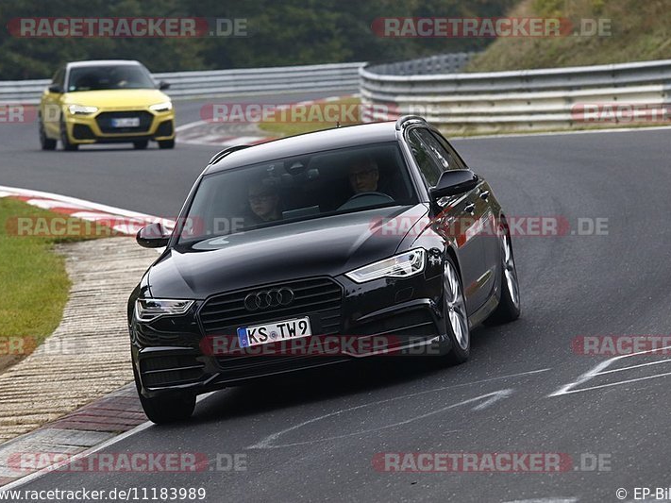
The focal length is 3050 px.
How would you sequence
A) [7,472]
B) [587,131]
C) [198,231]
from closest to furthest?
[7,472] → [198,231] → [587,131]

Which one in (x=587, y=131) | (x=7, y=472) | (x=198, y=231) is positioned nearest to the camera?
(x=7, y=472)

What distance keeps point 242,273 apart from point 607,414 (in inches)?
126

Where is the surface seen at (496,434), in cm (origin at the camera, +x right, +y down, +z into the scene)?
(77, 87, 1453)

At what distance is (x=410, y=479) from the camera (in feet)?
43.8

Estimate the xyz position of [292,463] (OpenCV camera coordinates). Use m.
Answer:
(-0.21, 1.02, 14.66)

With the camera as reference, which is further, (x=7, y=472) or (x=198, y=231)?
(x=198, y=231)

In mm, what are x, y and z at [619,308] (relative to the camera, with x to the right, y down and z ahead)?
(1986, 396, 21339)

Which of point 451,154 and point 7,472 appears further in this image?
point 451,154

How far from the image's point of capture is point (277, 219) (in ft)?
63.4

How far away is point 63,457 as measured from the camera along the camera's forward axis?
55.2 feet

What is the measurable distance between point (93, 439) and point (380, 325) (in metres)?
1.82

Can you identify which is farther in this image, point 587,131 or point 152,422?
point 587,131

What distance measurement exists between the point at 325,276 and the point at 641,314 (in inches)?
163

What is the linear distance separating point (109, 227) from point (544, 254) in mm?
8775

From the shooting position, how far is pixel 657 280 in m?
23.1

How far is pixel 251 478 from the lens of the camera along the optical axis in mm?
14303

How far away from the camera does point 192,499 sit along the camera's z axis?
13848mm

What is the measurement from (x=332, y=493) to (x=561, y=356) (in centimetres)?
536

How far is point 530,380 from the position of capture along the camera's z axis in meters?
17.0

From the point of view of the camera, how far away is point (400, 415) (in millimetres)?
16002

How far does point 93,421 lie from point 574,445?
5415 millimetres

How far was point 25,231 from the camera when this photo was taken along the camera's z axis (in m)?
36.0
